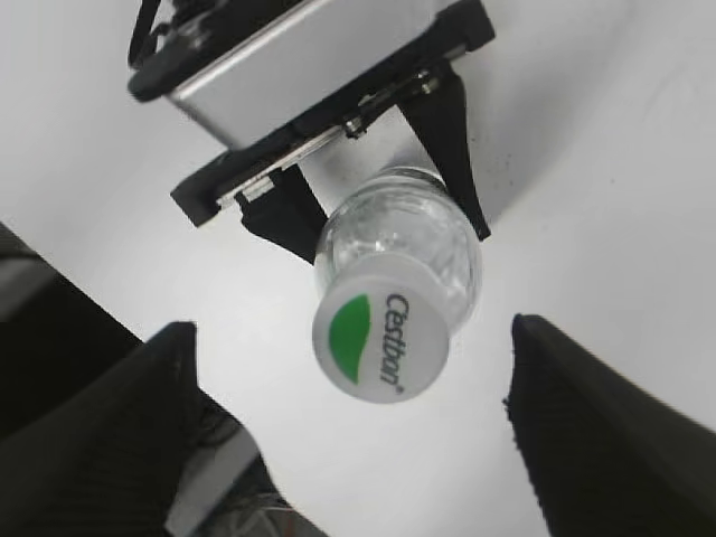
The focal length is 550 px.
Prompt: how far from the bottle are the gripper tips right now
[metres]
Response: 0.025 meters

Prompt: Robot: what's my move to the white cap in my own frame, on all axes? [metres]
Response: right 0.006 meters / up 0.007 meters / back 0.001 meters

